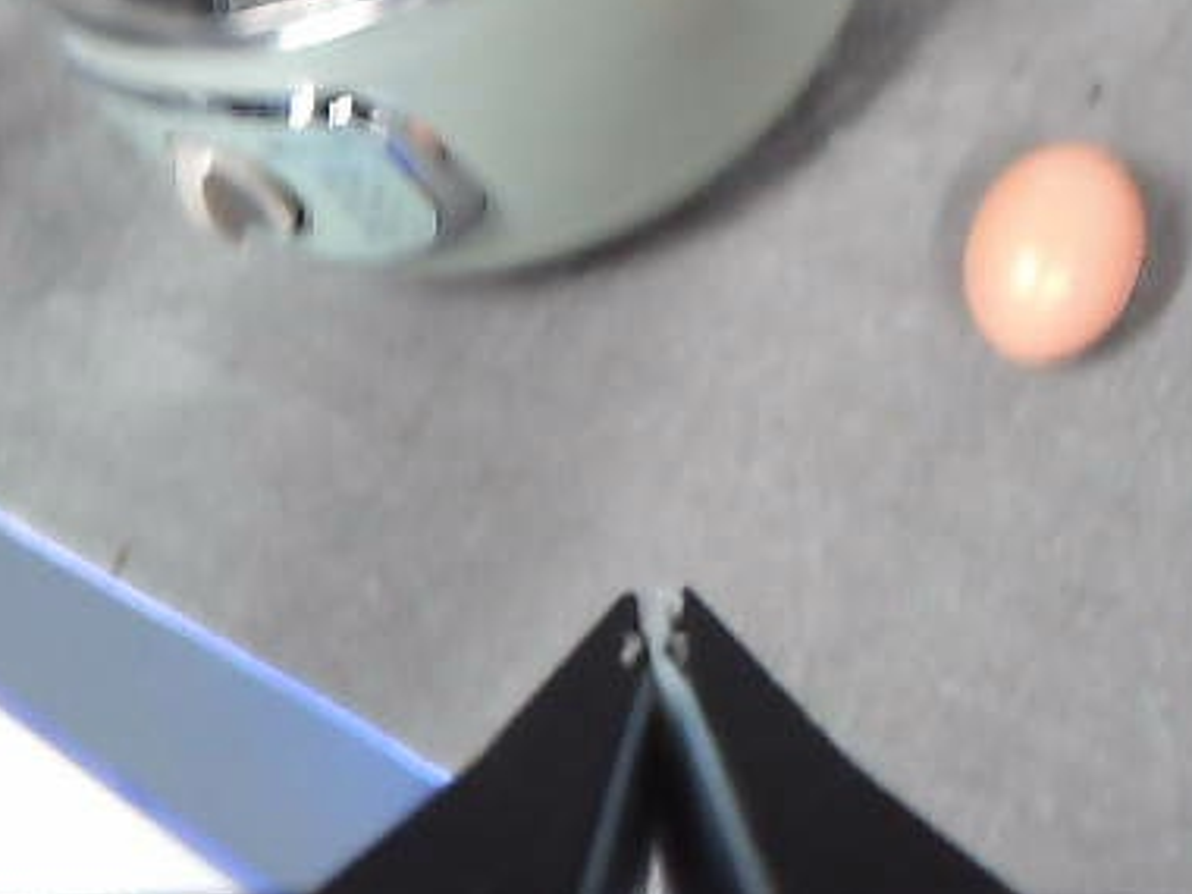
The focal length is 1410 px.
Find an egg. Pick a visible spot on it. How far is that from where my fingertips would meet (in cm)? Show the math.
Where the fingertips would meet: at (657, 629), depth ≈ 13.4 cm
Egg: at (1061, 227), depth ≈ 35.2 cm
Forward = object depth - fingertip depth = 35.2 - 13.4 = 21.8 cm
Right of the fingertips ≈ 10.0 cm
Down from the fingertips ≈ -5.8 cm
Distance = √(forward² + right² + down²) = √(21.8² + 10.0² + (-5.8)²) = 24.7 cm
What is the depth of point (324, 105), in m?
0.341
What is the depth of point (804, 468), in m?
0.386
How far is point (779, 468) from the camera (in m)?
0.388
